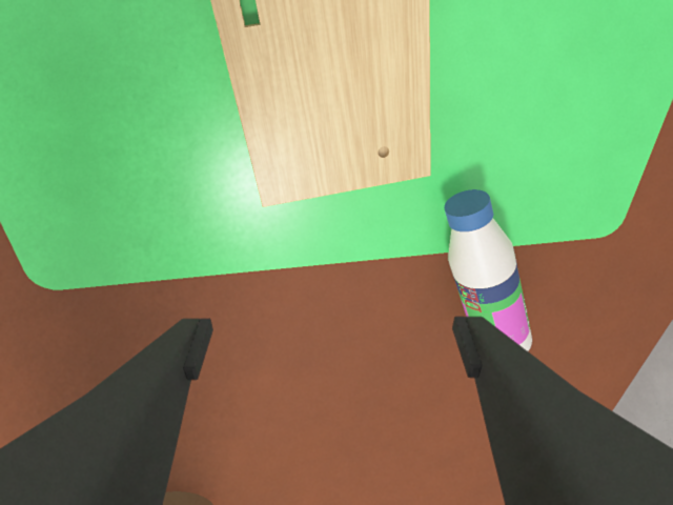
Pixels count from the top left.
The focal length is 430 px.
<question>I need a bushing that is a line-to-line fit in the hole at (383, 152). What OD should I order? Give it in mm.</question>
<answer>7 mm</answer>
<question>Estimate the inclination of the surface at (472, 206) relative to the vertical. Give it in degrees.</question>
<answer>0 deg</answer>
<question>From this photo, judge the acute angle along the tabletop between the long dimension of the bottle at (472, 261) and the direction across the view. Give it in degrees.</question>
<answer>67 deg</answer>
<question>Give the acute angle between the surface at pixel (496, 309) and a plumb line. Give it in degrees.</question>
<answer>77 deg</answer>
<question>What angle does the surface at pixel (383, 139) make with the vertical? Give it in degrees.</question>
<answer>90 deg</answer>
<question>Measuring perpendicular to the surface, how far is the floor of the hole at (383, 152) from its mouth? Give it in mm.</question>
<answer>4 mm</answer>
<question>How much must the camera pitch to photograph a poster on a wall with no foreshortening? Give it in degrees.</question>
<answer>56 deg</answer>
